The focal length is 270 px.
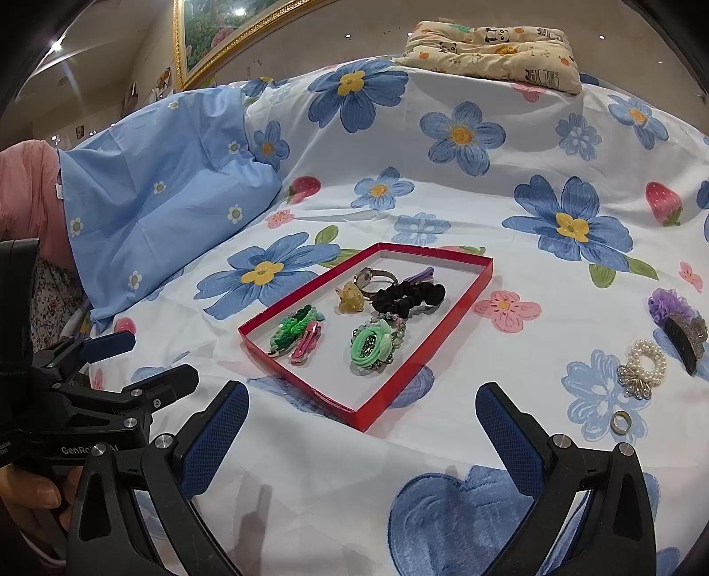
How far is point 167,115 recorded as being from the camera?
555 mm

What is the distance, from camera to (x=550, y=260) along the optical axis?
34.1 cm

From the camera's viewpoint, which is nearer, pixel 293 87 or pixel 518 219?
pixel 518 219

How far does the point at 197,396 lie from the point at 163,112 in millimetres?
922

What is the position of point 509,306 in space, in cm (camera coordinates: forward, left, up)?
(29.3, -17.8, -0.2)

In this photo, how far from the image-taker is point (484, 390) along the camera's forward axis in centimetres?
9.6

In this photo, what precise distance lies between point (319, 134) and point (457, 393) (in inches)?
26.50

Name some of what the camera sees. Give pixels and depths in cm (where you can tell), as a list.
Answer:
- pearl bracelet (645, 361)
- purple flower tie (669, 306)
- black scrunchie (408, 296): 33.5 cm
- ring (621, 421)
- red tray (305, 387): 22.4 cm
- beige printed cushion (491, 48)

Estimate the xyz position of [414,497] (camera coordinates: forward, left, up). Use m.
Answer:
(0.128, -0.031, -0.112)

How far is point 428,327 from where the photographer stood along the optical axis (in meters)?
0.294

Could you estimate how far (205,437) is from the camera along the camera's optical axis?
6.9cm

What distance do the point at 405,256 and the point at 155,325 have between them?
1.485 feet

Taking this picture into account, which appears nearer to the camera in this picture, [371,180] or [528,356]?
[528,356]

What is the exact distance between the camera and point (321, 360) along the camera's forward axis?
28.4 cm

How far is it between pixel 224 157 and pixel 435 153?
0.658 meters

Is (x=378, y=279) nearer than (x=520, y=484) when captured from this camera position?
No

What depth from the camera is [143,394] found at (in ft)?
0.324

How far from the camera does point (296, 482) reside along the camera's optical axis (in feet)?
0.486
